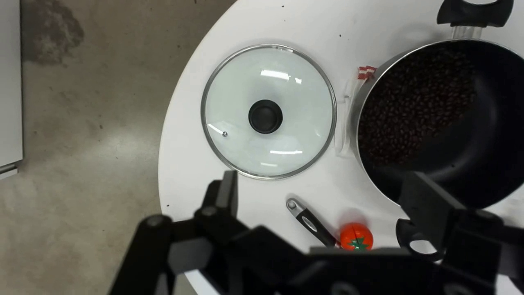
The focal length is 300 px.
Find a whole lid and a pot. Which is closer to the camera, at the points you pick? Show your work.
Whole lid: at (294, 127), depth ≈ 55.2 cm
Pot: at (466, 159), depth ≈ 48.9 cm
Comparison: 48.9 < 55.2
Closer to the camera: pot
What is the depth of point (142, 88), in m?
1.384
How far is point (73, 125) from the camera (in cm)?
148.7
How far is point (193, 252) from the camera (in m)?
0.114
